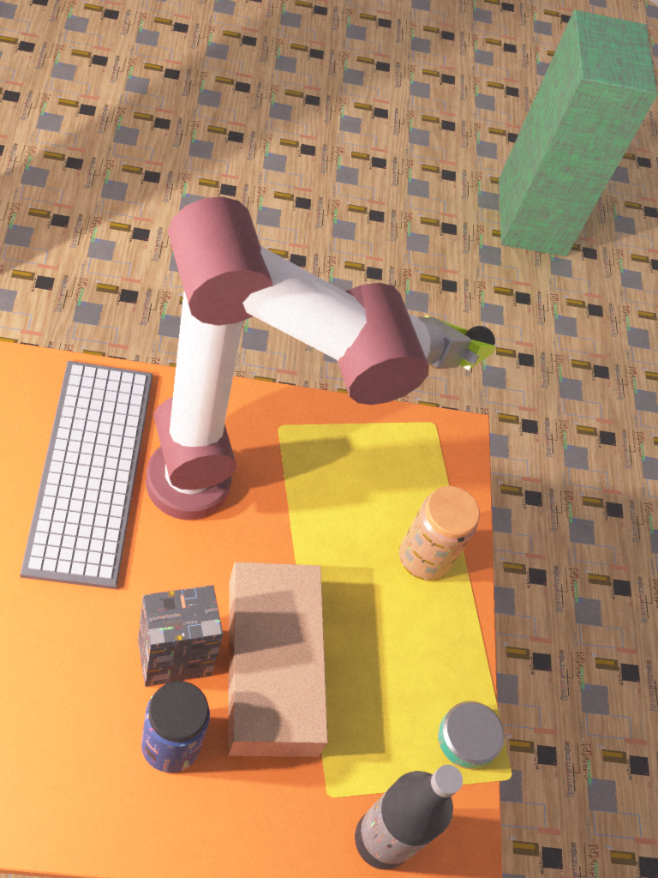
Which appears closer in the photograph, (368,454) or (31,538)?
(31,538)

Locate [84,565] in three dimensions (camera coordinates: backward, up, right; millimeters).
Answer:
(-1499, -173, -335)

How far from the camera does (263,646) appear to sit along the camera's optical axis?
4.699 ft

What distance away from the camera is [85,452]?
158.9cm

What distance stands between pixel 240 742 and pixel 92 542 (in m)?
0.355

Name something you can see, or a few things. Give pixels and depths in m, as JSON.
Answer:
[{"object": "box", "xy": [179, 634], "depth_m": 1.327}]

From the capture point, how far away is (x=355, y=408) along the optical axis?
1739 mm

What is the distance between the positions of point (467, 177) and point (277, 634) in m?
1.935

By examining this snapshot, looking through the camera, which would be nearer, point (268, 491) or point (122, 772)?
point (122, 772)

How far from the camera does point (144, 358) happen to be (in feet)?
8.309

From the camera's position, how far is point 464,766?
4.774 ft

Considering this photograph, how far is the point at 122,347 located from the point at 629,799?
1.469m

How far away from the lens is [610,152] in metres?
2.635

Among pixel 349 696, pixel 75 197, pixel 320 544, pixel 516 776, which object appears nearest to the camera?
pixel 349 696

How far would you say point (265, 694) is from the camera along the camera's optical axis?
1.399 meters

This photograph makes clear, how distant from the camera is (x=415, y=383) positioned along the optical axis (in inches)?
48.66

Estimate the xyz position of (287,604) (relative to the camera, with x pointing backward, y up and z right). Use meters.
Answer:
(-1.469, -0.222, -0.056)

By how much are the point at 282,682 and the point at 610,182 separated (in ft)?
7.236
